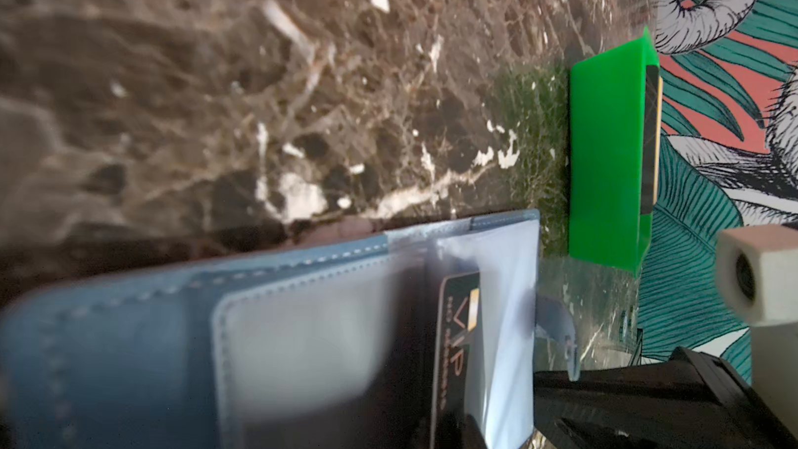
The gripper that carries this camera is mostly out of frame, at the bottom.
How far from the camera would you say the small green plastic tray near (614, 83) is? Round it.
From the lens, the small green plastic tray is about 0.18 metres away.
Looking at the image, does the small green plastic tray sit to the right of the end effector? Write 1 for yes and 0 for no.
1
